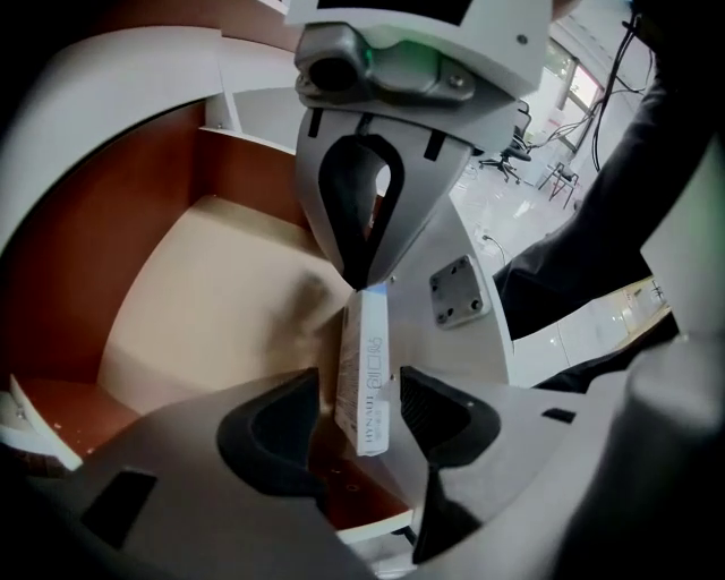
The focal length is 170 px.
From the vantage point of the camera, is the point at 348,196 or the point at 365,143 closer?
the point at 365,143

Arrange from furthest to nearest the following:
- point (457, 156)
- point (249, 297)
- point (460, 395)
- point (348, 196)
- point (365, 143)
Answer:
point (249, 297) > point (348, 196) > point (365, 143) > point (457, 156) > point (460, 395)

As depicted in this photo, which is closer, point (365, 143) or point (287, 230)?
point (365, 143)

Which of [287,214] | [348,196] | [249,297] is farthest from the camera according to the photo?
[287,214]

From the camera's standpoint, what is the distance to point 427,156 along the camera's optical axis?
2.92 inches

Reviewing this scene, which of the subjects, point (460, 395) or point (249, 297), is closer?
point (460, 395)

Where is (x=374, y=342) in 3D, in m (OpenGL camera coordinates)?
(0.009, -0.034, -0.107)

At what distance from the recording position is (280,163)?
0.15 metres

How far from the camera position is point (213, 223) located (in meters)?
0.16

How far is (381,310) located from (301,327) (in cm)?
8.4

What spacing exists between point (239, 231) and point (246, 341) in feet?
0.42

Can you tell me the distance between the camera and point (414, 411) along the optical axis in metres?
0.07

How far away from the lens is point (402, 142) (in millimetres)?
75

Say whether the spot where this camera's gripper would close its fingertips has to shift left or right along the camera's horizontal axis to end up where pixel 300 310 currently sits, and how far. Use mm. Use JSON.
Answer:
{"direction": "left", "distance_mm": 68}

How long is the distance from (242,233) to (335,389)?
0.647ft

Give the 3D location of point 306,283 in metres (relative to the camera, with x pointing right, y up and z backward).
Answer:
(-0.059, 0.008, -0.180)

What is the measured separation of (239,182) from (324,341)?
0.21 m

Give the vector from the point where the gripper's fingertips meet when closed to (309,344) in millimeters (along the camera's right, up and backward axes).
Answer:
(-56, 2, -45)

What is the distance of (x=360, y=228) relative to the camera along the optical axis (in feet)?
0.40

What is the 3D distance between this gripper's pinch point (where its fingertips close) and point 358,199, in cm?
12.2

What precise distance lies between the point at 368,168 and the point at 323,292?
12.9 cm

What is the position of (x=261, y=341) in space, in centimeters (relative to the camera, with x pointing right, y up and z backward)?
(-8.8, -4.5, -13.6)

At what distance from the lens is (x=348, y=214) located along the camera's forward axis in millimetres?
116

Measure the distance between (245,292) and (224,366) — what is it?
7.0 centimetres

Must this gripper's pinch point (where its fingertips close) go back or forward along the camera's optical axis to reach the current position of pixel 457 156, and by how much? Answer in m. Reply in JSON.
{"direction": "back", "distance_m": 0.040}

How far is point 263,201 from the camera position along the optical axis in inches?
7.19

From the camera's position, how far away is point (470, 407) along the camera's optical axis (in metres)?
0.04
